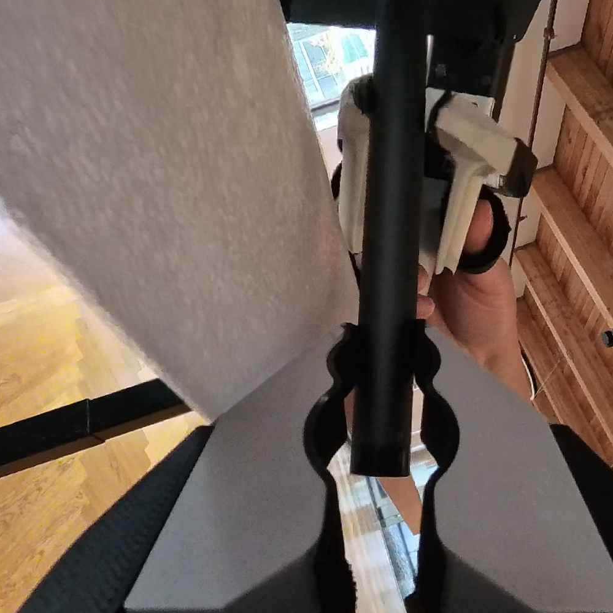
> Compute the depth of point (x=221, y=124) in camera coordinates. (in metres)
Estimated at 0.111m.
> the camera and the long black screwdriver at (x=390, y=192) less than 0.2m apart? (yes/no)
yes
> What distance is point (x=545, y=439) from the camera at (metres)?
0.082m.
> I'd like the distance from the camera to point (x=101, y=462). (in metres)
That's 1.892m.
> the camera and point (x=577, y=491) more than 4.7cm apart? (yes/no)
yes
